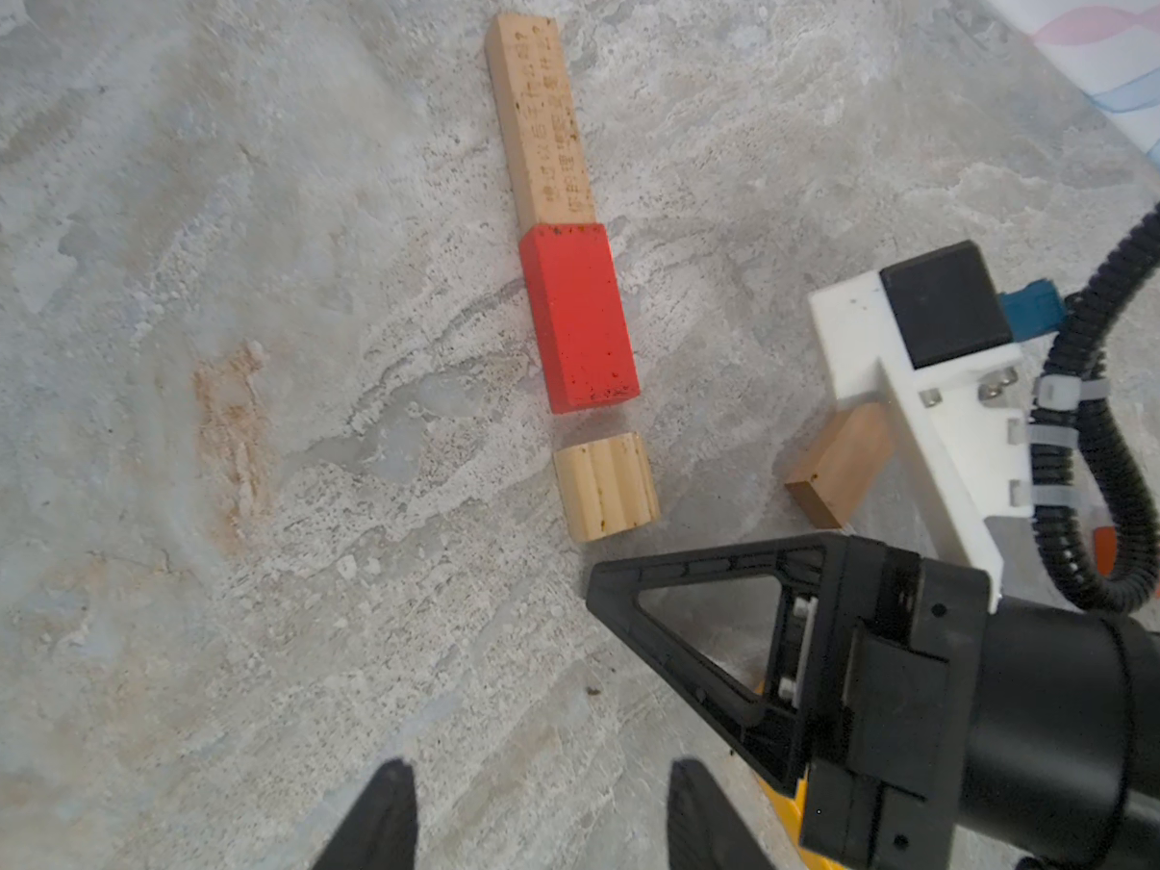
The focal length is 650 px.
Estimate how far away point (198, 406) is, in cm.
18.2
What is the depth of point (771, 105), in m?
0.297
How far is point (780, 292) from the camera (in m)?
0.279
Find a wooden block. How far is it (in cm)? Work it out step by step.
Position in the image: (530, 77)
Edges: (517, 15), (559, 223)
Apparent size = sqrt((559 - 517)^2 + (223 - 15)^2) = 212 px
Real size: about 7.3 cm
Distance = focal length * real size / apparent size = 650 * 7.3 / 212 = 22.4 cm
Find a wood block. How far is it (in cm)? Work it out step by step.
Position in the image: (831, 477)
Edges: (815, 441), (872, 482)
Apparent size = sqrt((872 - 815)^2 + (482 - 441)^2) = 70 px
Real size: about 2.9 cm
Distance = focal length * real size / apparent size = 650 * 2.9 / 70 = 26.9 cm
